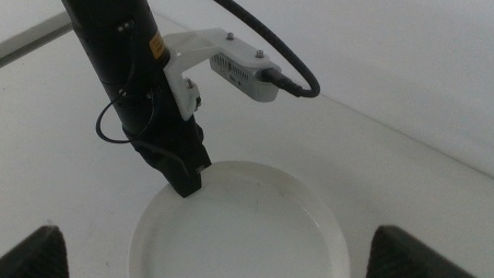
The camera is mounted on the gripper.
How far is the white bowl at (240, 254) from the end effector fingertips (cm)? 40.0 cm
